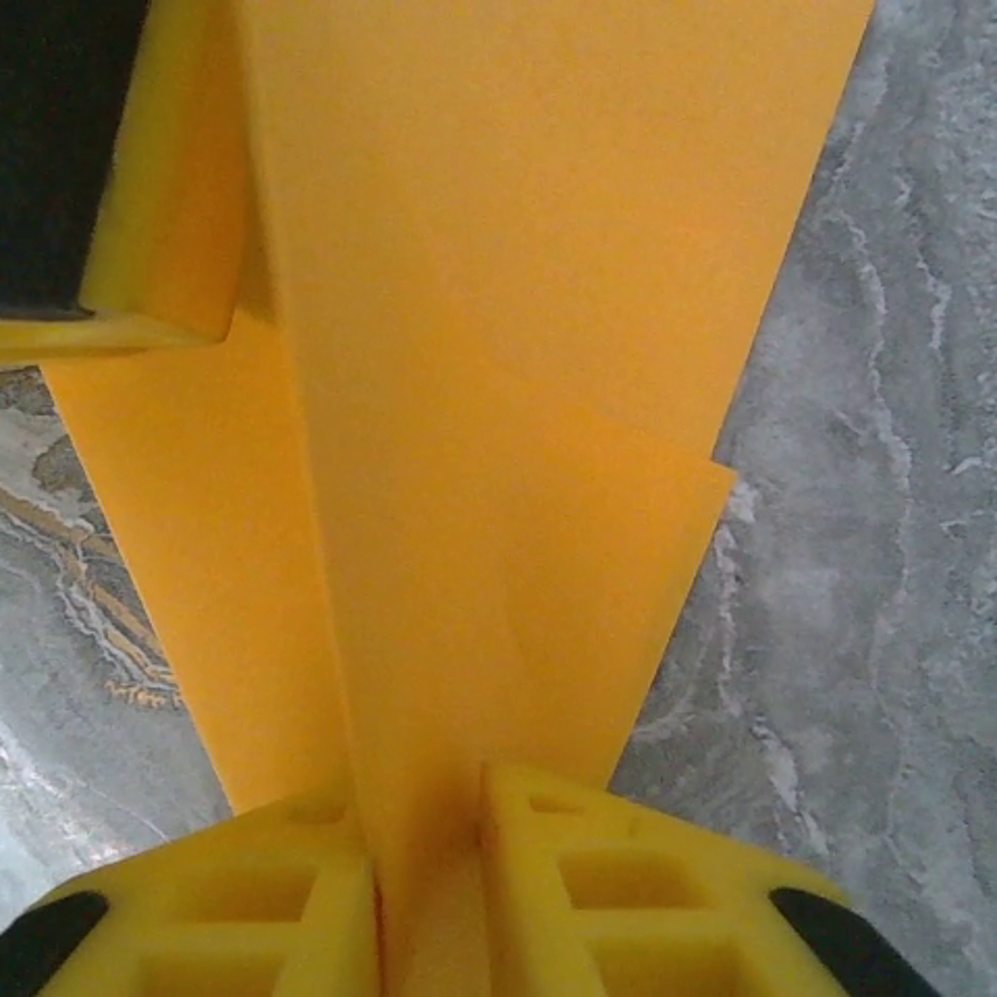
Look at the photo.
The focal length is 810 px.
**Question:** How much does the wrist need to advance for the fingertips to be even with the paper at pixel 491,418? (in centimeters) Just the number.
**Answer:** 2.3

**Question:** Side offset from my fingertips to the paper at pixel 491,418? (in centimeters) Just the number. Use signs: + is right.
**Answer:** +0.6

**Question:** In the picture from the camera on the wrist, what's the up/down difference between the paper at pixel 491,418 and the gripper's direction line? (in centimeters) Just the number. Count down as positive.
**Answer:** -3.9

